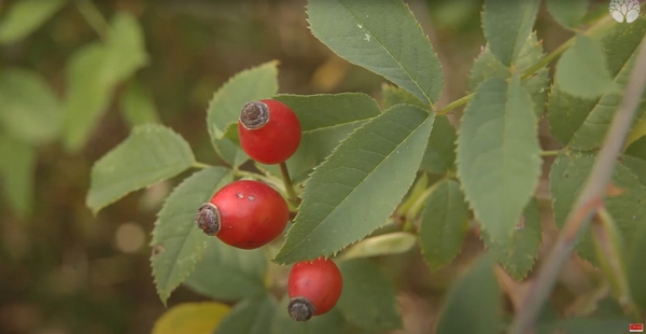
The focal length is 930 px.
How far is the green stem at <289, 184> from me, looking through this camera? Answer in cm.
20.6 cm
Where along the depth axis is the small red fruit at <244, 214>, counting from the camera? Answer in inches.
7.3 in
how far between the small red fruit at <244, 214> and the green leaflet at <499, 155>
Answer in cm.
5.2 cm
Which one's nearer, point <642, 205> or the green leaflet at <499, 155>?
the green leaflet at <499, 155>
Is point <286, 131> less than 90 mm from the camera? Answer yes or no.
no
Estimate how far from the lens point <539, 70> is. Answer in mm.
205 mm
